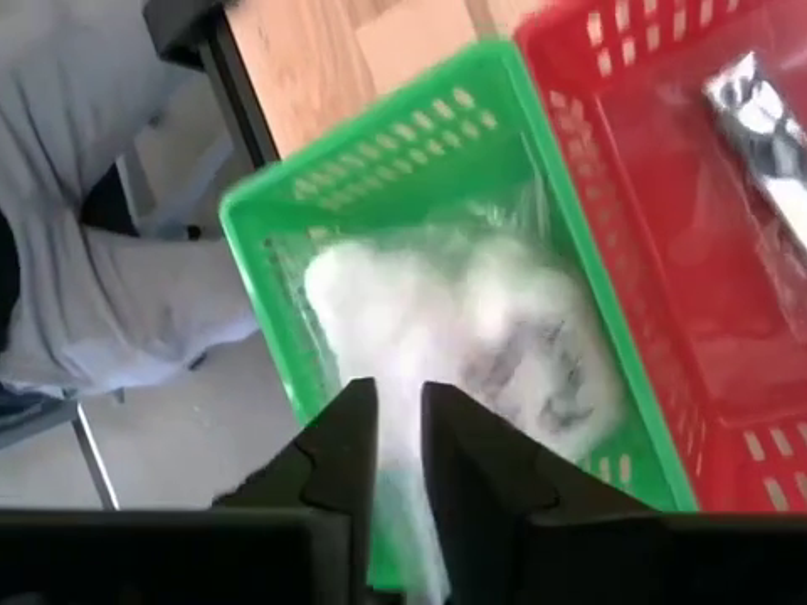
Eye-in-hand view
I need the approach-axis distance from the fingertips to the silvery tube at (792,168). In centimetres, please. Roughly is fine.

I'd say 6 centimetres.

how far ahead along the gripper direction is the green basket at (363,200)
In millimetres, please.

About 121 millimetres along the axis.

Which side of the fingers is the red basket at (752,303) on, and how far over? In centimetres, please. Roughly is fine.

I'd say 12 centimetres right.

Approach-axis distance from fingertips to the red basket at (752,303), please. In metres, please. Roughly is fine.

0.07 metres ahead.

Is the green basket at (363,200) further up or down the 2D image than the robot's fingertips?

The green basket at (363,200) is further up in the 2D image.

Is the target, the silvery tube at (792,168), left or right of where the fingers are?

Right, I think.

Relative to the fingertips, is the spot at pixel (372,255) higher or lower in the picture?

The spot at pixel (372,255) is higher in the picture.

